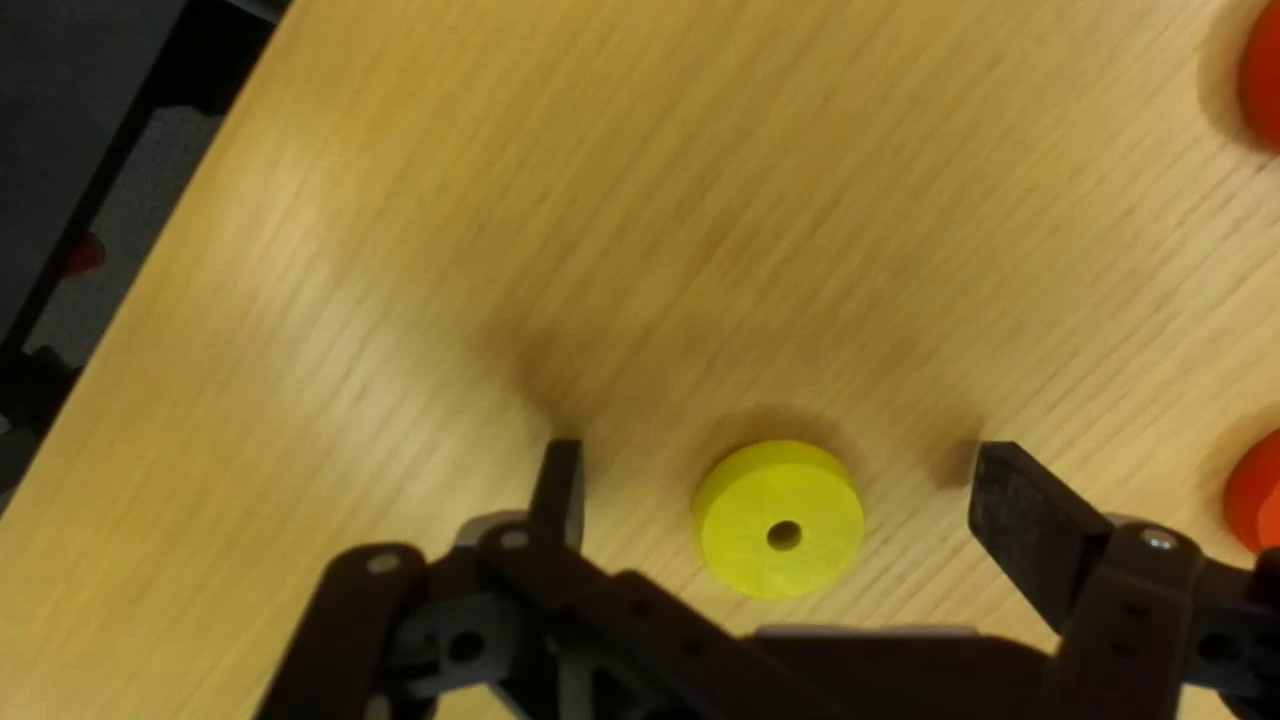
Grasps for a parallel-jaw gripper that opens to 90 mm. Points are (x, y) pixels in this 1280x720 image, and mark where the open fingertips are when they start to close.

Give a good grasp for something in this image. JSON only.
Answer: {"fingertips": [[651, 552], [905, 470]]}

